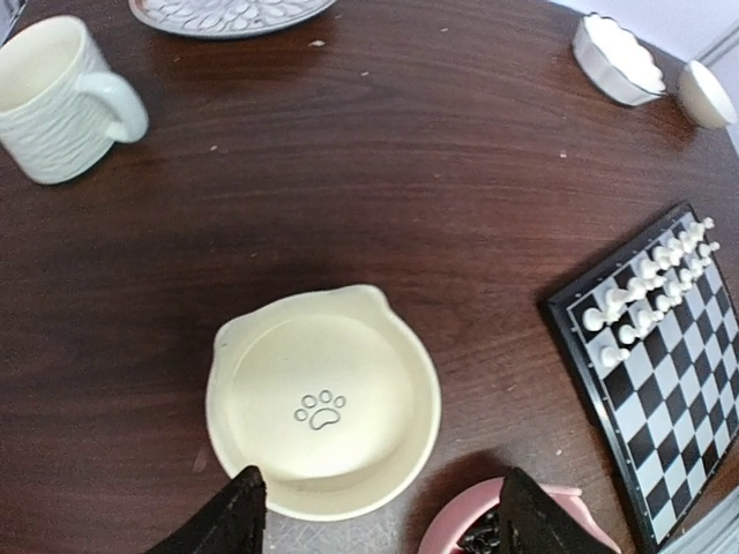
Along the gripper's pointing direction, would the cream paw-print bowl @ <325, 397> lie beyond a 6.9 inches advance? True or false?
False.
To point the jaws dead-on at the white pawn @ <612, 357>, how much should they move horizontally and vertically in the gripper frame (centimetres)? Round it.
Right by 18 centimetres; down by 7 centimetres.
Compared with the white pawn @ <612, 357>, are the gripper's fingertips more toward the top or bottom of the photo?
Bottom.
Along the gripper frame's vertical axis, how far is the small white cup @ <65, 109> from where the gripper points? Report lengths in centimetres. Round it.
Up by 12 centimetres.
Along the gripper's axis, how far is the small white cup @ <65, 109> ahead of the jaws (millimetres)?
138 millimetres.
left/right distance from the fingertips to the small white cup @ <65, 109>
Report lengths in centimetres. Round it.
Left by 20 centimetres.
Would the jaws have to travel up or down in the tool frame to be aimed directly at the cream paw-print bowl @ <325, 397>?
Down.
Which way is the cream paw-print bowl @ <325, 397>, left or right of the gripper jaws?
Left.
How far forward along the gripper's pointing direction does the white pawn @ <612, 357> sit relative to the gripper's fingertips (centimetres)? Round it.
16 centimetres.
